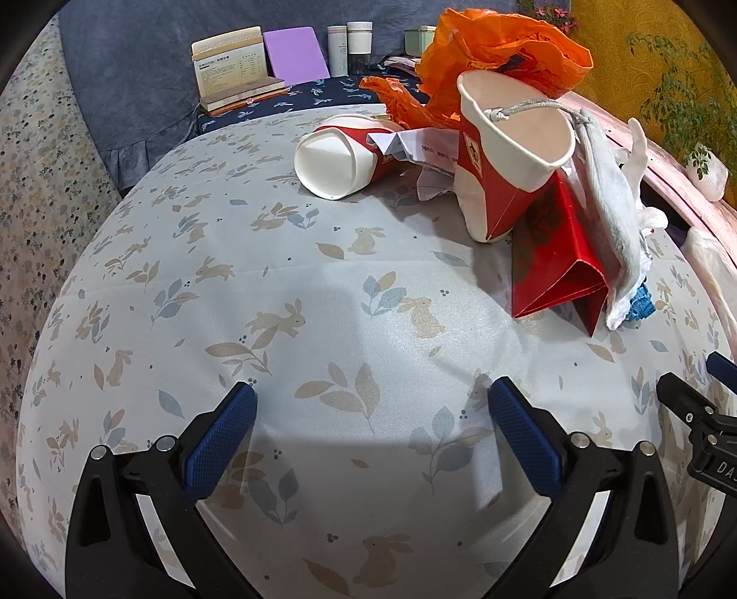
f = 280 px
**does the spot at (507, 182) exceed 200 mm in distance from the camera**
no

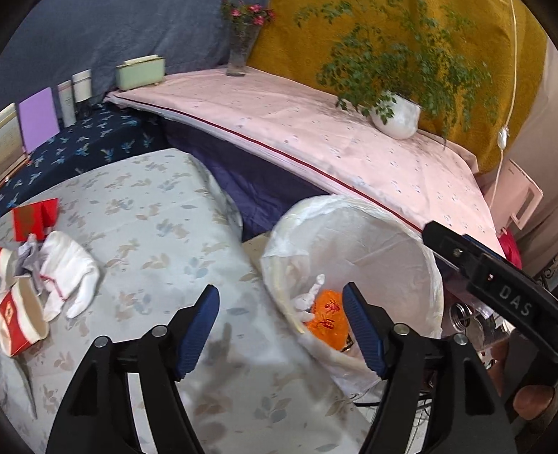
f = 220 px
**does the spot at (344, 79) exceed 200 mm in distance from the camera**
yes

